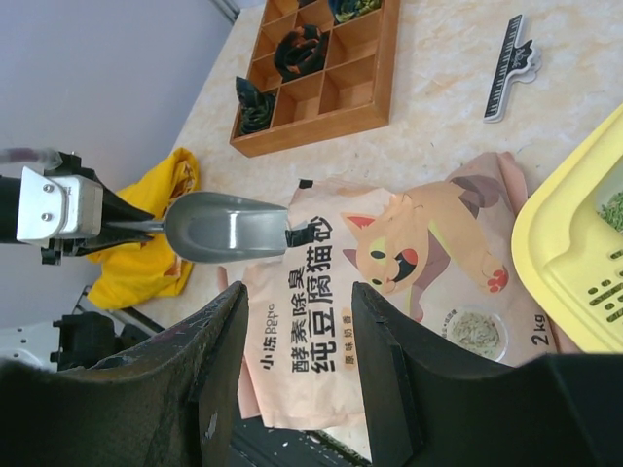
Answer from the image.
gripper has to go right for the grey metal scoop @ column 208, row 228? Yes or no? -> No
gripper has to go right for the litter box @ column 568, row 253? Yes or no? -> Yes
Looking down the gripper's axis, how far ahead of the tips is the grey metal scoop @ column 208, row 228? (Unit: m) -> I'd say 0.211 metres.
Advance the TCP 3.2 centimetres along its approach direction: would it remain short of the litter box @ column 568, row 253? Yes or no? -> Yes
